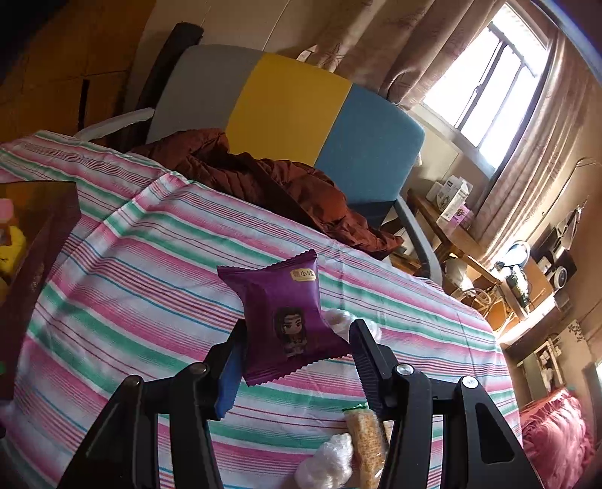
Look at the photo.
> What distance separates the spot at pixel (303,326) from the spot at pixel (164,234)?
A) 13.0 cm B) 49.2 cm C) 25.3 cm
C
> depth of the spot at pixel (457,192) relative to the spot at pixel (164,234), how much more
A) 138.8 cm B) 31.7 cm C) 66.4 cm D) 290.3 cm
C
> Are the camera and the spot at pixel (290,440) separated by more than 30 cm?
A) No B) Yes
A
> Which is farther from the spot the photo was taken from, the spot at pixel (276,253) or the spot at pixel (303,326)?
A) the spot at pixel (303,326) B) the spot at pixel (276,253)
B
